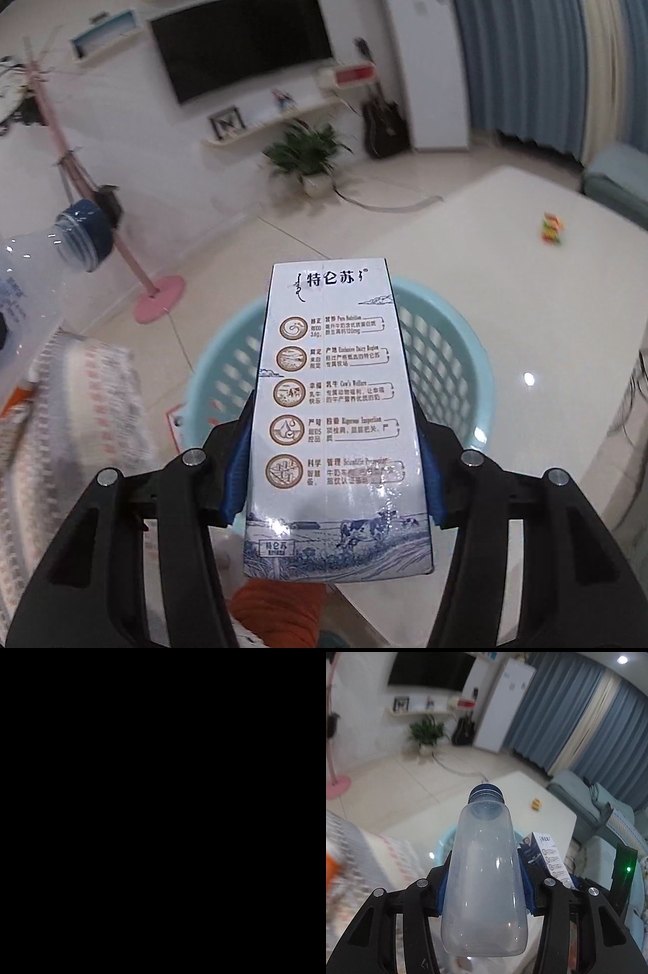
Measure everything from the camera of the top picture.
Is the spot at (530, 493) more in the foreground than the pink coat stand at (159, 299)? yes
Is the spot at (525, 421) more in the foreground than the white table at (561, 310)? yes
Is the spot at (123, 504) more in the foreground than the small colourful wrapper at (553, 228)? yes
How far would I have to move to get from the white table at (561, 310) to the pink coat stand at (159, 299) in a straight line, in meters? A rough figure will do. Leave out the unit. 1.77
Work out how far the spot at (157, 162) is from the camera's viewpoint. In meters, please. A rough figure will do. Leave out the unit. 1.36
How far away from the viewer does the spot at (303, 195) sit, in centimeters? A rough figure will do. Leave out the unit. 197
